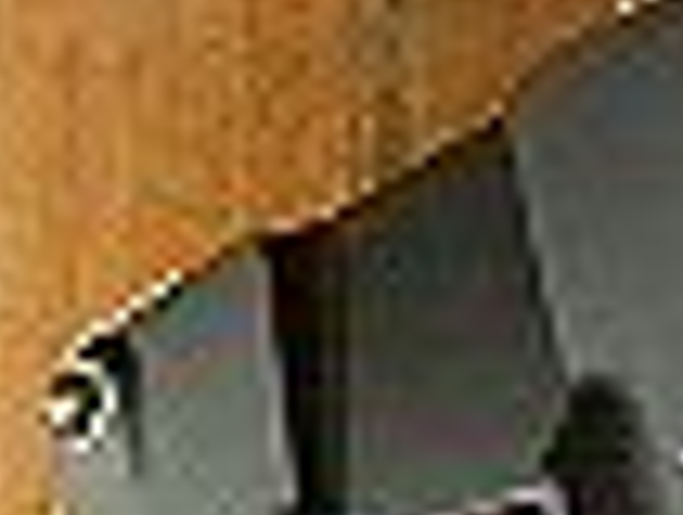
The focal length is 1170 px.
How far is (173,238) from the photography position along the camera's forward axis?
47.43 inches

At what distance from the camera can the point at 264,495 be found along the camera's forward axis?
0.675 metres

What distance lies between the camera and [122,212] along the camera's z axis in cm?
126.1

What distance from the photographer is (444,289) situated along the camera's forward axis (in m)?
0.662

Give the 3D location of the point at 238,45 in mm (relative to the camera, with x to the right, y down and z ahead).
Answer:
(-91, -201, 1177)

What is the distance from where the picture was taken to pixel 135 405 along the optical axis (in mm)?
784

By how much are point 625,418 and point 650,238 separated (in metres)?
0.086

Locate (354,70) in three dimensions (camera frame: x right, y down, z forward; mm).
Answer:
(16, -165, 1071)

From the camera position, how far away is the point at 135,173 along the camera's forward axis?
125.6 cm

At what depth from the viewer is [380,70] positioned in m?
1.050

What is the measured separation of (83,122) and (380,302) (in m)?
0.704

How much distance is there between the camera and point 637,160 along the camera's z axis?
54.7 cm

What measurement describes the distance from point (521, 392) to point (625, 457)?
91 millimetres

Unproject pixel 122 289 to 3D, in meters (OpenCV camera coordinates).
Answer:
(-0.215, 0.036, 1.248)

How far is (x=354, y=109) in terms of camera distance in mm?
1065
